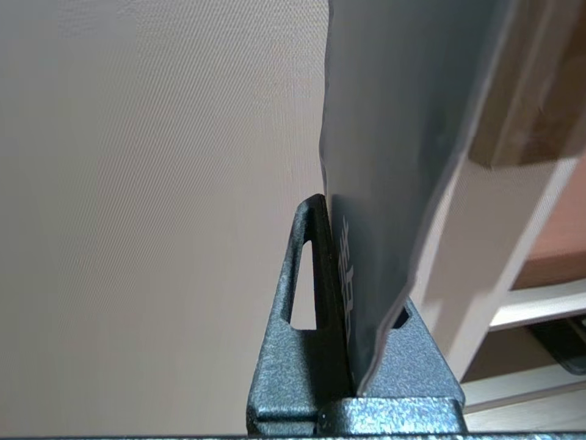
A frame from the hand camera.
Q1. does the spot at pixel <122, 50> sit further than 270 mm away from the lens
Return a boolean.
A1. False

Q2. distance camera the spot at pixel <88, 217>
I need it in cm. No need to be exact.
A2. 22 cm

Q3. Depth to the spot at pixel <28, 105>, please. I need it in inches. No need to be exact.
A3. 7 in

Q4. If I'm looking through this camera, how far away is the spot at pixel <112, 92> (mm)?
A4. 183 mm

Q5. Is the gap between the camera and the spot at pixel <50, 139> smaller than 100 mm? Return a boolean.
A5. False

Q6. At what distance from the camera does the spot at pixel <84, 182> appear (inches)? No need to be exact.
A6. 8 in

